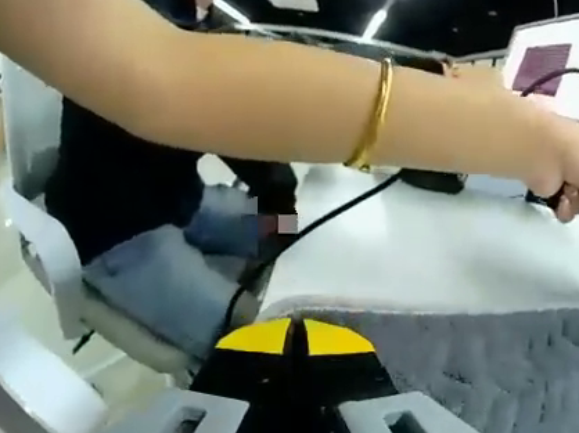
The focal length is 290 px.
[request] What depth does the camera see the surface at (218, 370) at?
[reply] About 7.7 cm.
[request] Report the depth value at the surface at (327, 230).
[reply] I'd estimate 22.8 cm.
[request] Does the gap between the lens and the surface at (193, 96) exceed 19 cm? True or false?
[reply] False.
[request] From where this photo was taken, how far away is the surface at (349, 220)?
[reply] Roughly 24.8 cm from the viewpoint.
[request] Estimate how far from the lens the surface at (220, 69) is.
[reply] Depth: 14.3 cm.
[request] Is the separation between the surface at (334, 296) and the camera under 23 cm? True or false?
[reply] True.
